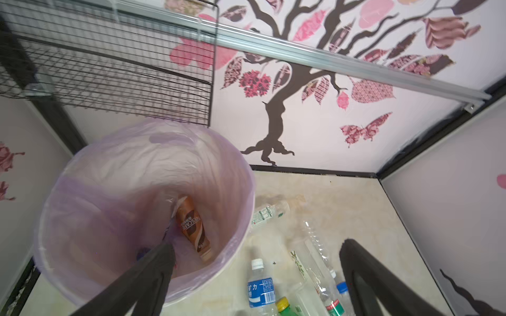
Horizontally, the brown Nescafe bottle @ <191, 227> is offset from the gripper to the left.
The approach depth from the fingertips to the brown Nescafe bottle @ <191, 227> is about 10.0 inches.
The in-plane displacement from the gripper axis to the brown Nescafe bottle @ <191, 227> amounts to 6.1 inches to the left and 10.7 inches down.
